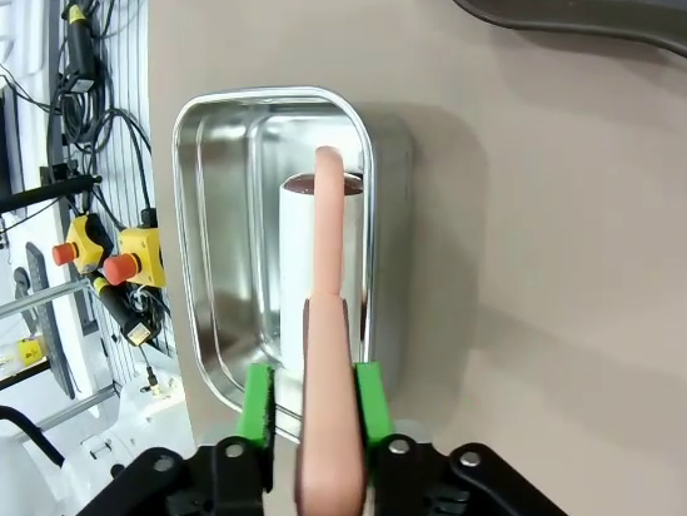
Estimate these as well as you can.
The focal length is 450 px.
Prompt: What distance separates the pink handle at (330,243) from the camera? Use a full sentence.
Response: The z-distance from the camera to the pink handle at (330,243) is 6.7 inches.

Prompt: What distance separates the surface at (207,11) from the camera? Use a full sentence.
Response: The z-distance from the camera to the surface at (207,11) is 10.6 inches.

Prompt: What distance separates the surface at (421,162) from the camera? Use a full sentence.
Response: The z-distance from the camera to the surface at (421,162) is 8.5 inches.

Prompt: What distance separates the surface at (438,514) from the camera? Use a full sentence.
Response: The z-distance from the camera to the surface at (438,514) is 3.9 inches.

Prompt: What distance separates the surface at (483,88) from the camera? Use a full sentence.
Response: The z-distance from the camera to the surface at (483,88) is 7.4 inches.

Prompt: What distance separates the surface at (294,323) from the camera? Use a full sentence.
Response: The z-distance from the camera to the surface at (294,323) is 8.9 inches.

